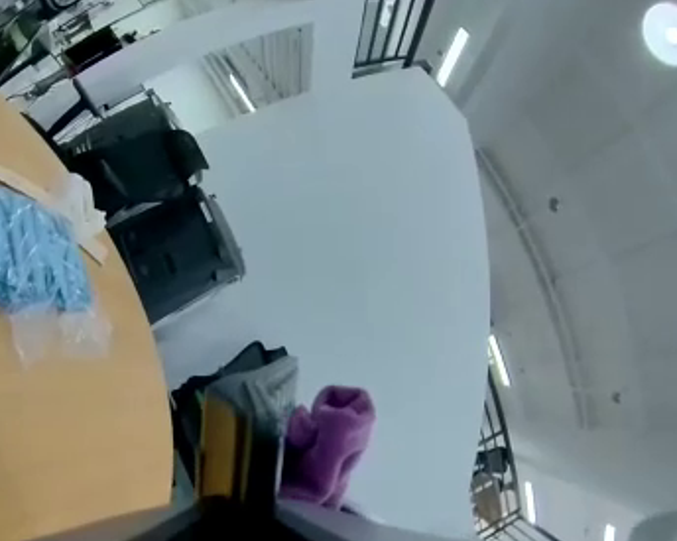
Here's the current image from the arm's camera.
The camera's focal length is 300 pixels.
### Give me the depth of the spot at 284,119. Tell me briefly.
It's roughly 8.8 ft from the lens.

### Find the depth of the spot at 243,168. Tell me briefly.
The camera is 8.1 ft from the spot at 243,168.

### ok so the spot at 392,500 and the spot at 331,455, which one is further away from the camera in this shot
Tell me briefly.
My answer is the spot at 392,500.

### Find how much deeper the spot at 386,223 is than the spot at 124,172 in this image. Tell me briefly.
4.0 ft.

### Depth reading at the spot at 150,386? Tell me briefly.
It's roughly 1.8 ft from the lens.

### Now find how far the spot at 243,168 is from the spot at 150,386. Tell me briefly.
Looks like 7.4 ft.

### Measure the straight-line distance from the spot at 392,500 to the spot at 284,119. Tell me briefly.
The distance is about 11.0 ft.

